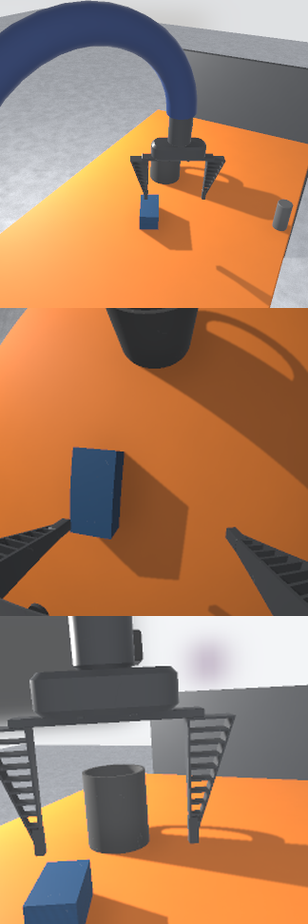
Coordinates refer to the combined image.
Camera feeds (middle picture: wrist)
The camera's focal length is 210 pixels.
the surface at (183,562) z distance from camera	0.20 metres.
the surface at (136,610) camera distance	0.20 metres.
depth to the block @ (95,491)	0.16 metres.
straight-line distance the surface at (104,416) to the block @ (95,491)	0.07 metres.
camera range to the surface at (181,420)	0.19 metres.
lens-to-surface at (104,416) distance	0.20 metres.
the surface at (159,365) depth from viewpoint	0.19 metres.
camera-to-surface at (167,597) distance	0.20 metres.
